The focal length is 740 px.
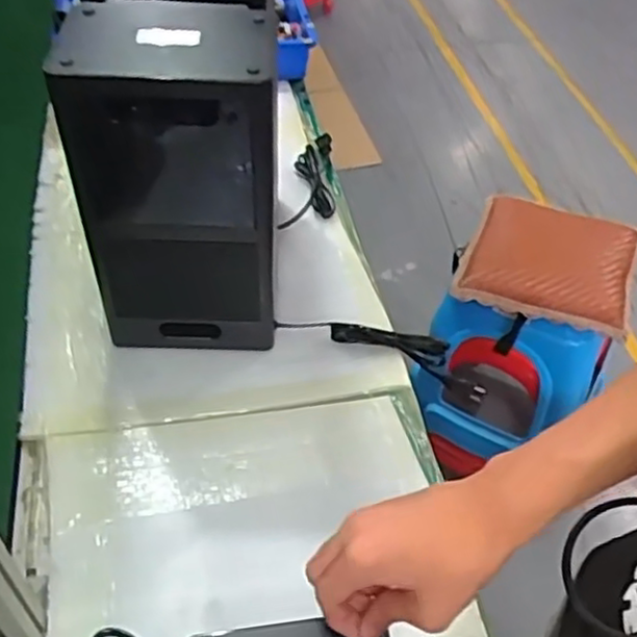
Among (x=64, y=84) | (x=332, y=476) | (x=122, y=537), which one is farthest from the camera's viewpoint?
(x=332, y=476)

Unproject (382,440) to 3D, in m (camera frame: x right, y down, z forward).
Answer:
(0.070, 0.134, 0.809)

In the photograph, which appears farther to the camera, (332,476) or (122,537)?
(332,476)

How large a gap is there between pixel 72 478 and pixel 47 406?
0.314 feet

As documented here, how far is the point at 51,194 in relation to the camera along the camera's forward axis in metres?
1.084

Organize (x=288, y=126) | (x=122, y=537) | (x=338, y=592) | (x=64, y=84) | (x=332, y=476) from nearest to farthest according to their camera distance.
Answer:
1. (x=338, y=592)
2. (x=64, y=84)
3. (x=122, y=537)
4. (x=332, y=476)
5. (x=288, y=126)

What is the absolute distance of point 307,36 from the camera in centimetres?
130.6

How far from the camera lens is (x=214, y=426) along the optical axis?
813 millimetres

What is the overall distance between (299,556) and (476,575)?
13.01 inches

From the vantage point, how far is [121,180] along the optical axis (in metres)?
0.706

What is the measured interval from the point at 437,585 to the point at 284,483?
36.4 cm

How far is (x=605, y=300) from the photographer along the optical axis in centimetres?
125.8

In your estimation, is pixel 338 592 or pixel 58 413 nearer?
pixel 338 592

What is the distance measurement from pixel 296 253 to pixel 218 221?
274mm

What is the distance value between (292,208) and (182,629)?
0.612m

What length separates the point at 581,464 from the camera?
1.327 feet

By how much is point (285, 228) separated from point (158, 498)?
42.0 cm

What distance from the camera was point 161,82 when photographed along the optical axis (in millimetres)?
633

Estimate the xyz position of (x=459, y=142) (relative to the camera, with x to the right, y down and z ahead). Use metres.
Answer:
(0.532, -0.665, 2.802)

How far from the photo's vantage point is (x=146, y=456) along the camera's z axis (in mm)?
775

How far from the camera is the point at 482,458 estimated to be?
1410mm

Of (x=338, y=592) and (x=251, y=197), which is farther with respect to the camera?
(x=251, y=197)

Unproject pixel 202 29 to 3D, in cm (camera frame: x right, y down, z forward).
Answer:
(-10.8, -26.8, 69.6)
